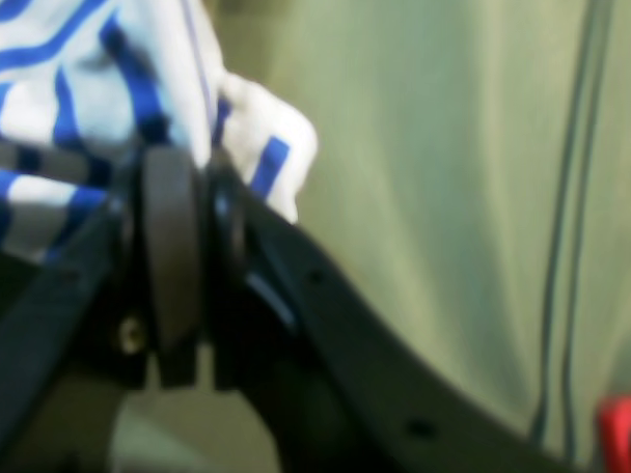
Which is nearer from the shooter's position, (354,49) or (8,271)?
(8,271)

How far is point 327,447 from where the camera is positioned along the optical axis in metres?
0.071

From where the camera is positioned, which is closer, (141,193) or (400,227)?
(141,193)

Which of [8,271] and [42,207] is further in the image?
[8,271]

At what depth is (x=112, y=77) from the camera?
124 millimetres

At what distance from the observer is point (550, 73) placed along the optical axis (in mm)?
210

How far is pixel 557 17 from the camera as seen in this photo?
0.708 feet

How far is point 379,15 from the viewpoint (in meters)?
0.200

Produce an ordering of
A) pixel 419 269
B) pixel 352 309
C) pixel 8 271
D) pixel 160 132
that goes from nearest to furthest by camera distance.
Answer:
pixel 352 309 → pixel 160 132 → pixel 8 271 → pixel 419 269

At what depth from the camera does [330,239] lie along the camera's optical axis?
18.0 cm

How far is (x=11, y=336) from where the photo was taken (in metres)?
0.066

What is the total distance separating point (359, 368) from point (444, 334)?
0.390ft

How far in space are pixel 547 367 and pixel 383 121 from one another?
8.9cm

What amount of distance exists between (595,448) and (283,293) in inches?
5.69

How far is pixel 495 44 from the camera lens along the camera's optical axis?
0.208 meters

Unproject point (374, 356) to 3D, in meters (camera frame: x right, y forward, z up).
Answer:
(0.007, 0.071, -0.014)

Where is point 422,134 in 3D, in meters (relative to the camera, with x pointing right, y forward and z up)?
(0.033, 0.194, 0.033)

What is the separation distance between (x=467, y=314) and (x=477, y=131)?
60mm

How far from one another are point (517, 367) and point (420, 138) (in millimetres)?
76

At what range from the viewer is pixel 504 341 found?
0.186m

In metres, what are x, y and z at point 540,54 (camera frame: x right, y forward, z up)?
(0.073, 0.211, 0.062)

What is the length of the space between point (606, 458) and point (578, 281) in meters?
0.052

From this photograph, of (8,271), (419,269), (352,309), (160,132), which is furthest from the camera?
(419,269)
